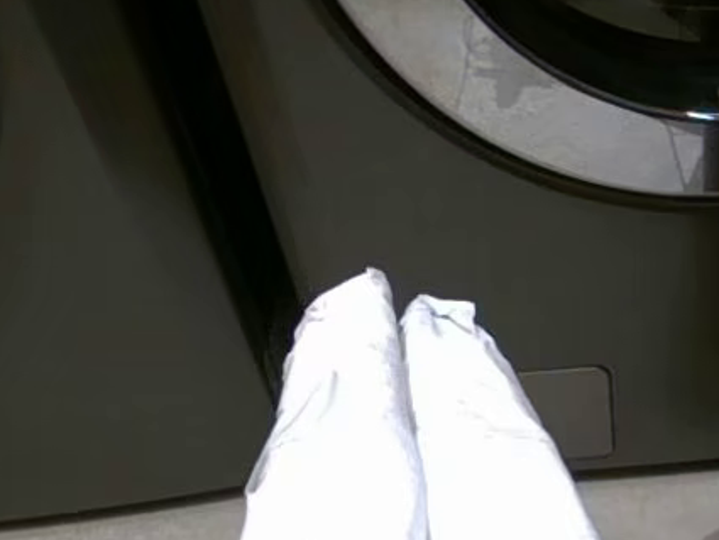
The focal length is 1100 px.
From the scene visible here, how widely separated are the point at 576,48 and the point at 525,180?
95mm

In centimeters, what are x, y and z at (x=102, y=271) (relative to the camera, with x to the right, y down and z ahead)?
(-18.8, 0.2, 80.4)

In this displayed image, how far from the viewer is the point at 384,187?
0.736 metres

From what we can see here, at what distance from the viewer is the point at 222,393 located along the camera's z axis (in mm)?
906

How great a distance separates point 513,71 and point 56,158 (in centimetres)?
30.1

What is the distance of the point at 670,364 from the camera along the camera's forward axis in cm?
83.4

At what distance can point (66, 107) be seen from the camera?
0.711 meters

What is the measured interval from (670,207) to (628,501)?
0.996 ft

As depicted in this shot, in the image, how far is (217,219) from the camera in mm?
824

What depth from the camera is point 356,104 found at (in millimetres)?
692

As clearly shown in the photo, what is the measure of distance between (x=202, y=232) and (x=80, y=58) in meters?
0.171

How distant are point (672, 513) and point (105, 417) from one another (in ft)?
1.555

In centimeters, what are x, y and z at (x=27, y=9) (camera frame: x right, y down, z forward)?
(-19.7, -15.3, 66.4)

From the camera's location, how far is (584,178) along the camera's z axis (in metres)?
0.707

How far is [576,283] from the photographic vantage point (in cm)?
78.3

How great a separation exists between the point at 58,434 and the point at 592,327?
17.71 inches

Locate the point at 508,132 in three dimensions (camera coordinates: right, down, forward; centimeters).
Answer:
(8.9, -8.1, 68.7)

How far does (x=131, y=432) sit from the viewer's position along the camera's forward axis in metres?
0.924
